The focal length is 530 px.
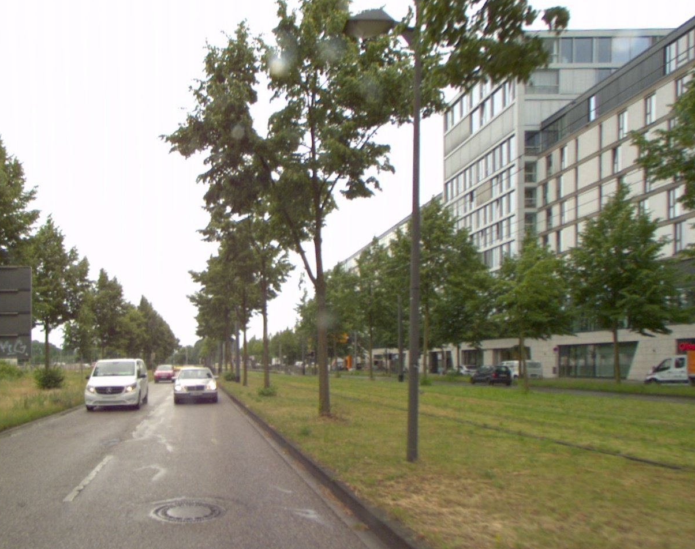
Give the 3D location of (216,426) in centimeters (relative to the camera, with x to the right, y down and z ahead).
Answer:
(-325, 372, 1244)

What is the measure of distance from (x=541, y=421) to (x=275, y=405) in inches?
280

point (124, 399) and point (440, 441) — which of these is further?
point (124, 399)

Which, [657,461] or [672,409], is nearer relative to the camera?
[657,461]

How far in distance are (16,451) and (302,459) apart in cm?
577

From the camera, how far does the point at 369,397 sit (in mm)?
20978

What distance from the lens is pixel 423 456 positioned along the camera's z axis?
26.5 feet

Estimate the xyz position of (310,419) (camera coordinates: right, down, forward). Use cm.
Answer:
(-91, 337, 1229)

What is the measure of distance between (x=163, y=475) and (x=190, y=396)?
12631mm

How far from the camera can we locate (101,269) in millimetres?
48277

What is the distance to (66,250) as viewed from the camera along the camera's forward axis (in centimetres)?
2962

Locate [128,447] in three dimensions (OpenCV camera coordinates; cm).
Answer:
(-430, 335, 936)

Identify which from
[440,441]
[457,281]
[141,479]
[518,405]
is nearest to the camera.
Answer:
[141,479]

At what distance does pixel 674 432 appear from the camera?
40.8ft

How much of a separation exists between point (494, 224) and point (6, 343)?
6695 centimetres

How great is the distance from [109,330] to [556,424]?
149 ft

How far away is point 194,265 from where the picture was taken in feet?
101

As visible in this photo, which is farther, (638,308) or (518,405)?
(638,308)

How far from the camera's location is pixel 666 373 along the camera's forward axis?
37732 millimetres

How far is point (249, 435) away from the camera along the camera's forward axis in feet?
36.1

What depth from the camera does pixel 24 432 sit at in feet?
37.0

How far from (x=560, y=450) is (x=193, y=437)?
21.9 feet

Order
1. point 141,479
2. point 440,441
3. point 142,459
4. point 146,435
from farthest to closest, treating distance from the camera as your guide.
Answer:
point 146,435 > point 440,441 > point 142,459 > point 141,479
